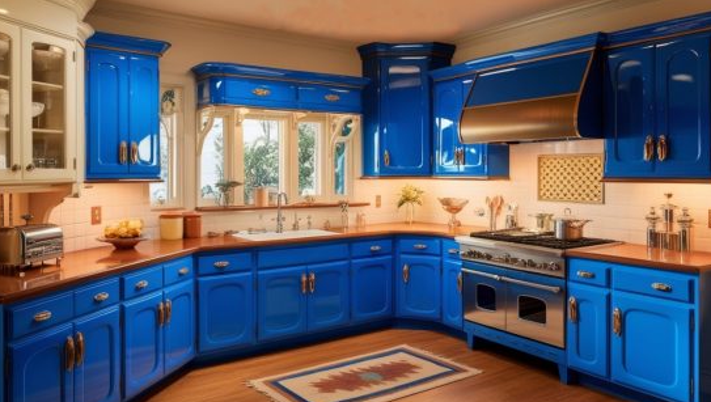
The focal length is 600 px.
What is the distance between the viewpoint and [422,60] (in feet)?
17.5

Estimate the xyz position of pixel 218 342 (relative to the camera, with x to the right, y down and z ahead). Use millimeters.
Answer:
(-971, 999, 4207)

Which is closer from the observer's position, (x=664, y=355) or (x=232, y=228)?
(x=664, y=355)

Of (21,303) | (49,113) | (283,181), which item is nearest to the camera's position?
(21,303)

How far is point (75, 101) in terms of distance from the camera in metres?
3.35

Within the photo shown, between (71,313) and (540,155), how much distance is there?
347cm

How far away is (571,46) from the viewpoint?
13.2ft

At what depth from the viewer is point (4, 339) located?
100 inches

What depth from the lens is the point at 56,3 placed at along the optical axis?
3.14 metres

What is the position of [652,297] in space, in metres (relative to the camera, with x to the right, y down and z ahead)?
(1.68, 0.55, 3.35)

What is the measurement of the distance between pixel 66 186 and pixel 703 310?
11.7 ft

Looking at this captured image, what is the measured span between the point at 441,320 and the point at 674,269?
2047mm

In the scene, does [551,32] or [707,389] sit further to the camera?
[551,32]

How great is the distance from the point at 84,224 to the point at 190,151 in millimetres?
1038

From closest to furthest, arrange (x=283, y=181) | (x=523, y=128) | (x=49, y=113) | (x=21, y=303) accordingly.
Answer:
(x=21, y=303), (x=49, y=113), (x=523, y=128), (x=283, y=181)

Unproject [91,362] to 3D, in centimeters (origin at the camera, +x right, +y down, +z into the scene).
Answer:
(-136, 83, 307)

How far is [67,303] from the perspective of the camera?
2.88 m

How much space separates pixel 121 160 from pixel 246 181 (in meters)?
1.31

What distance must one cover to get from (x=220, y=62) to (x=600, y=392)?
3.64 meters

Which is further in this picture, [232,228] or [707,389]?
[232,228]

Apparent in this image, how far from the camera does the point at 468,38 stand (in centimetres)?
527

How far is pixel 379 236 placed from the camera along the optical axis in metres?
5.00

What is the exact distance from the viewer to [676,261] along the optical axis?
10.9 feet
